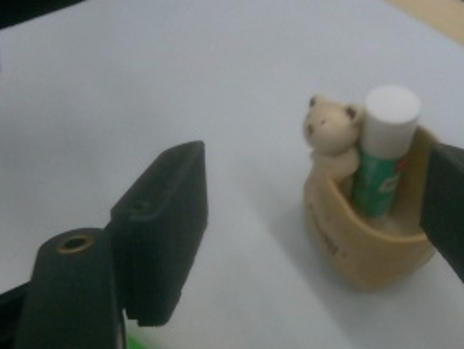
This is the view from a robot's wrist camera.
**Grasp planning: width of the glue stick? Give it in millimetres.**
22 millimeters

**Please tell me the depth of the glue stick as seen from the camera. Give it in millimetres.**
170 millimeters

